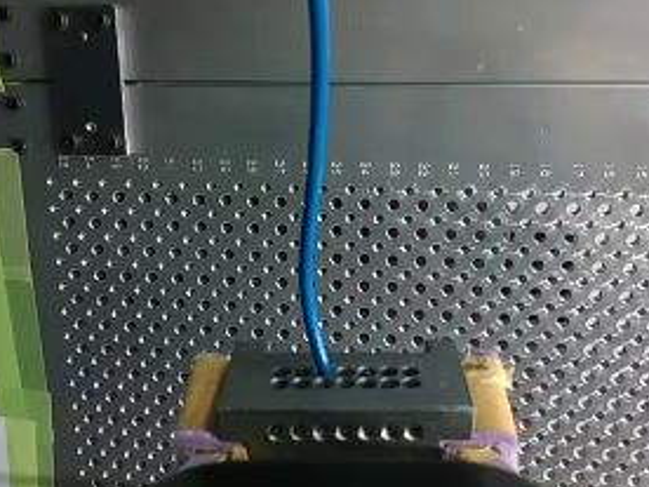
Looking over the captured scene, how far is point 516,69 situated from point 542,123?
3.9 cm

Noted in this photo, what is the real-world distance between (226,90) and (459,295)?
8.49 inches

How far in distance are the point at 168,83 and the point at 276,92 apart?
0.077 meters

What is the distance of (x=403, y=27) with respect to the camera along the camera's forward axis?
1.522 ft

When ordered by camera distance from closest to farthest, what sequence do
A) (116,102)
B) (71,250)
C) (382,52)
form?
(382,52) → (116,102) → (71,250)

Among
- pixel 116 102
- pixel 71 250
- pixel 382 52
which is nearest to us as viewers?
pixel 382 52

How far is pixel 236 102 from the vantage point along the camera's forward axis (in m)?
0.493

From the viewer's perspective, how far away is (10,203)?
21.16 inches

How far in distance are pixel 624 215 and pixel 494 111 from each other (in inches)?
4.35

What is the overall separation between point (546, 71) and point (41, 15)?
342 millimetres

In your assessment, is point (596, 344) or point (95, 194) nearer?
point (596, 344)

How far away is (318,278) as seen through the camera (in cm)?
51.4

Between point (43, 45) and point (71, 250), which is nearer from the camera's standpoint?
point (43, 45)

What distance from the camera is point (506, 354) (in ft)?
1.657

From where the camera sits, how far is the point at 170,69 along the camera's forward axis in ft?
1.624

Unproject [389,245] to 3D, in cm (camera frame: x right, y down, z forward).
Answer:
(4.6, 0.2, 49.9)

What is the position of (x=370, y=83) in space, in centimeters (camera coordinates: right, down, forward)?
(3.1, -10.6, 47.6)

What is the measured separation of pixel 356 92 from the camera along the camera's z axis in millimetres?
478

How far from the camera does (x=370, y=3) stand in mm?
464

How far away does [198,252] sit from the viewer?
0.525 m

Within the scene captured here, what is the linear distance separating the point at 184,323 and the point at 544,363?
268 mm

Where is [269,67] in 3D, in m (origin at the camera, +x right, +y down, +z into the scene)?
(-0.037, -0.118, 0.483)

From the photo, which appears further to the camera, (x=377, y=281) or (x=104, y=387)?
(x=104, y=387)
